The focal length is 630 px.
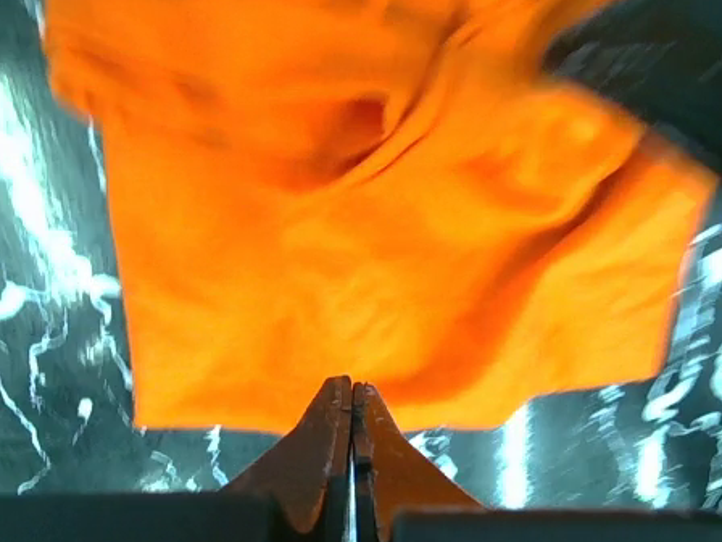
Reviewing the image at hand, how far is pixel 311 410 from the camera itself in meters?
0.121

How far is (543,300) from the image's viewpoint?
227 millimetres

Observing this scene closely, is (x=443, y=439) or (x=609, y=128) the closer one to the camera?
(x=609, y=128)

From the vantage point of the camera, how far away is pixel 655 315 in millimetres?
253

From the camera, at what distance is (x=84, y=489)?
237 mm

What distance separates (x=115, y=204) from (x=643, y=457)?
0.941 feet

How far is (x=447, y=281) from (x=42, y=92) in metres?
0.136

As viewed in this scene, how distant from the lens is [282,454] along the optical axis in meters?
0.098

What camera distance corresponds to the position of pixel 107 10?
0.154 metres

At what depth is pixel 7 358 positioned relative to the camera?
0.679ft

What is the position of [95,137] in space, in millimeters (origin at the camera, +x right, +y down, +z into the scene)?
(-78, -39, 186)

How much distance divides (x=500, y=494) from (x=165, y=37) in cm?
25.3

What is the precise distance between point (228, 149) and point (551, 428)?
0.205 meters

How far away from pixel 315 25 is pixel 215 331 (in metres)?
0.099

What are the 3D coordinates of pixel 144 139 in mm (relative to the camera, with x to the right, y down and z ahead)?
(-61, -37, 179)

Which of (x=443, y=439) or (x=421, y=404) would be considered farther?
(x=443, y=439)

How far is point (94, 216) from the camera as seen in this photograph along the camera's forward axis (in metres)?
0.195

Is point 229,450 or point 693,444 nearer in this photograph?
point 229,450

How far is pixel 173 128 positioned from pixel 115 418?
114 millimetres

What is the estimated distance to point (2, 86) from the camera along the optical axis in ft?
0.571

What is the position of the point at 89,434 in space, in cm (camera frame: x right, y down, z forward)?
(-10.0, 6.0, 22.7)

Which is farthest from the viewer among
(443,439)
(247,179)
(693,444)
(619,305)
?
(693,444)

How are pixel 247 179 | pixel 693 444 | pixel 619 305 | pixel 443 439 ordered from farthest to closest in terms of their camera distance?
pixel 693 444
pixel 443 439
pixel 619 305
pixel 247 179
